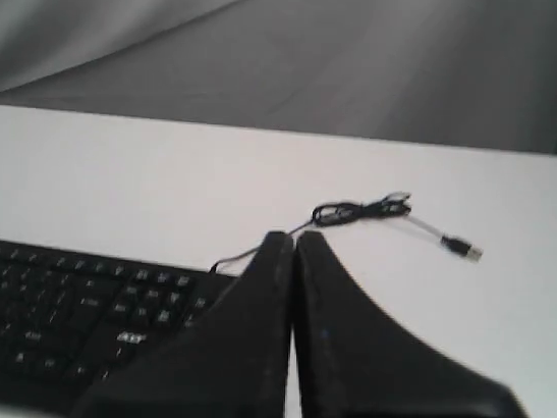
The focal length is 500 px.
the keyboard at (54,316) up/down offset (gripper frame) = down by 197 millimetres
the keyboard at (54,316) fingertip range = 366 millimetres
